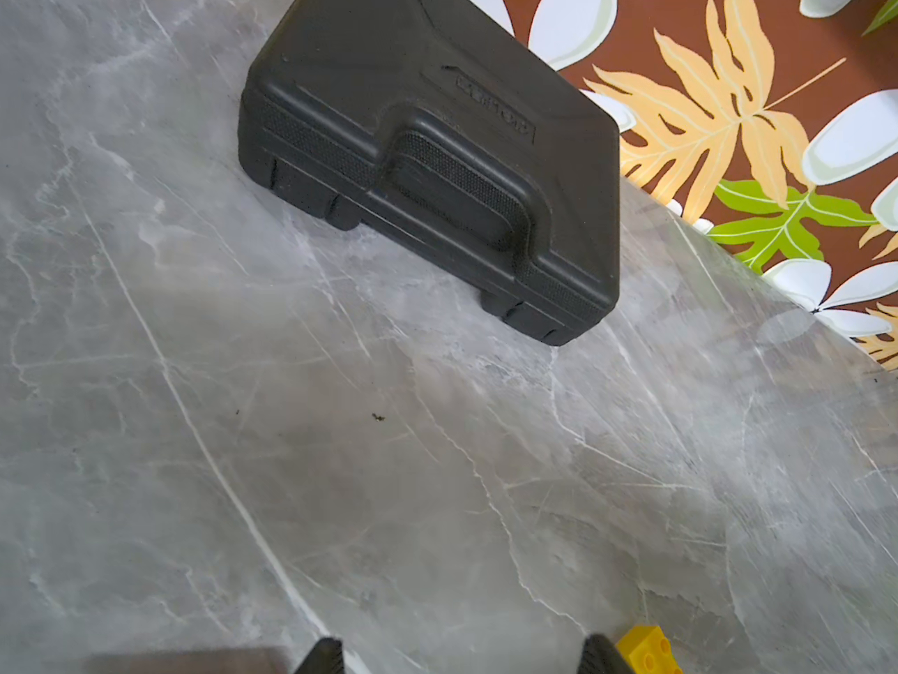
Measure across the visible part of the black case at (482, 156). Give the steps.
Real size ~ 22.1 cm
Edge pixels: (270, 37), (618, 232)
Apparent size = sqrt((618 - 270)**2 + (232 - 37)**2) = 399 px
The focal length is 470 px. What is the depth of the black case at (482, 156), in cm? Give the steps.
Distance = focal length * real size / apparent size = 470 * 22.1 / 399 = 26.0 cm
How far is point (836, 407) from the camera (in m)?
0.56
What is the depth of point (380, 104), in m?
0.24
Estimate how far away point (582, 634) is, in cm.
27.2
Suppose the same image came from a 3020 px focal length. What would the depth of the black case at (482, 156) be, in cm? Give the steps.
Distance = focal length * real size / apparent size = 3020 * 22.1 / 399 = 167.3 cm
